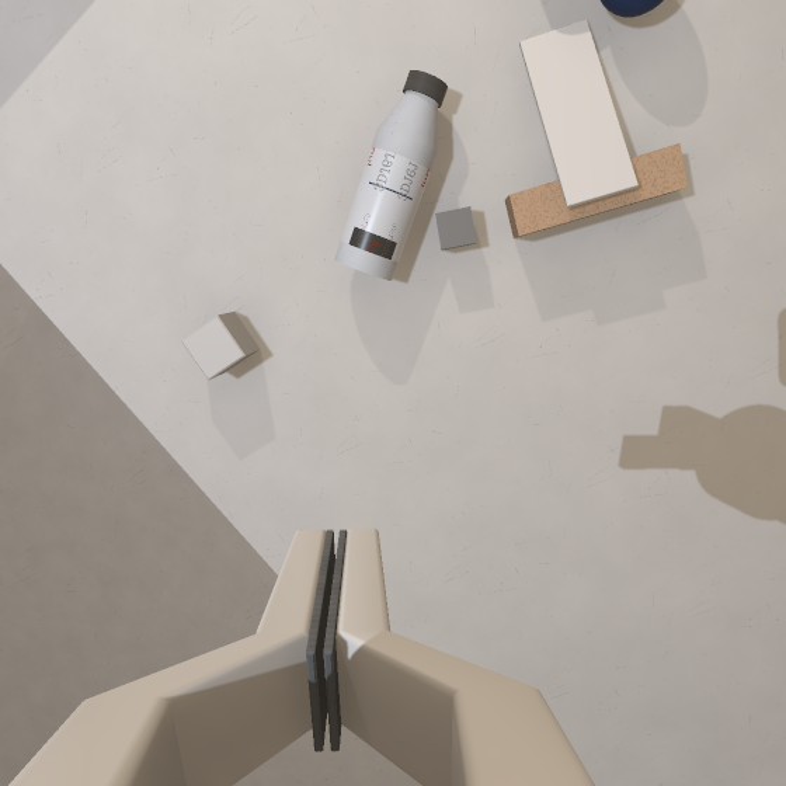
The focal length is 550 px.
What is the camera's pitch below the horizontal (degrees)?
Approximately 76°.
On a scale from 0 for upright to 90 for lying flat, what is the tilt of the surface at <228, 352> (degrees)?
Approximately 90°.
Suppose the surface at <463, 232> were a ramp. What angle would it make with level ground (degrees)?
Approximately 0°.
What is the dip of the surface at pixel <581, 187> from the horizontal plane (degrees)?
Approximately 19°.
